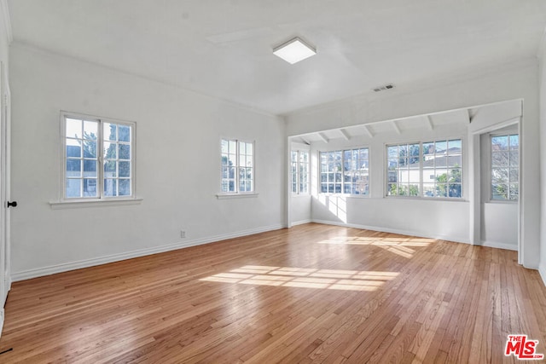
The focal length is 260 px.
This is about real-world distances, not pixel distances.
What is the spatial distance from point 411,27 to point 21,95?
15.4 feet

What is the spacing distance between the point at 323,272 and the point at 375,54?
2973 mm

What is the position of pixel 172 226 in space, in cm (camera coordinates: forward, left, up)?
(458, 179, -79)

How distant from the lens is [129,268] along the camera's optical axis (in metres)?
3.62

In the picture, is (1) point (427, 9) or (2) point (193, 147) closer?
(1) point (427, 9)

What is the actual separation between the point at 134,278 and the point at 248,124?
151 inches

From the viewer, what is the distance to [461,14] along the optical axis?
259 cm

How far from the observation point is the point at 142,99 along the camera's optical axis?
421 cm

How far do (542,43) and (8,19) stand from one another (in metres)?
6.01

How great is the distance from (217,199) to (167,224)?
1093mm

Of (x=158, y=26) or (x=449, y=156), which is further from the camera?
(x=449, y=156)

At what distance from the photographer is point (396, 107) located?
4.77 meters

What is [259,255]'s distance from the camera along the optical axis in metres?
4.25

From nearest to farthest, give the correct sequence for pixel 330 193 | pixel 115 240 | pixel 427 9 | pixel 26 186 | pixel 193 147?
pixel 427 9 → pixel 26 186 → pixel 115 240 → pixel 193 147 → pixel 330 193

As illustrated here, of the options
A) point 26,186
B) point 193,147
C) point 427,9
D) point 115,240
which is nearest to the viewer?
point 427,9

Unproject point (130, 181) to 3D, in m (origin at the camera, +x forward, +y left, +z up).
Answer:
(4.12, 2.29, 0.01)

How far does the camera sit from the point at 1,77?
7.04ft

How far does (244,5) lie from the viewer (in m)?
2.46

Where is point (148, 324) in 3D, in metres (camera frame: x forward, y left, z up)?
(2.19, 1.07, -1.21)

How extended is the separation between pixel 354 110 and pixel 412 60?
177cm

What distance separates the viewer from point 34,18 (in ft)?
8.84

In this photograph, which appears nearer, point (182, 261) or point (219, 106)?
point (182, 261)

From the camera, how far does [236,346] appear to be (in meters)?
1.89
